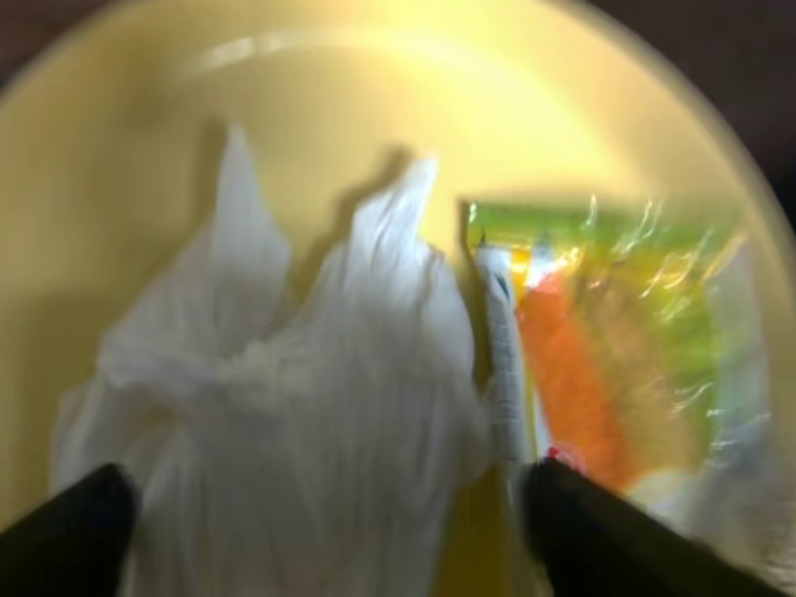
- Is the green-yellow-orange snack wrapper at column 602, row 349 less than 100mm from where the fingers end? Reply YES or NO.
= YES.
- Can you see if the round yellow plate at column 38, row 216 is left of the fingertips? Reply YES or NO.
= YES.
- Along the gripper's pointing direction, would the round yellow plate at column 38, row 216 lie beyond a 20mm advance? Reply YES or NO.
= YES.
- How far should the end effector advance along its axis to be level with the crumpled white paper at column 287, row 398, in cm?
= 1.2
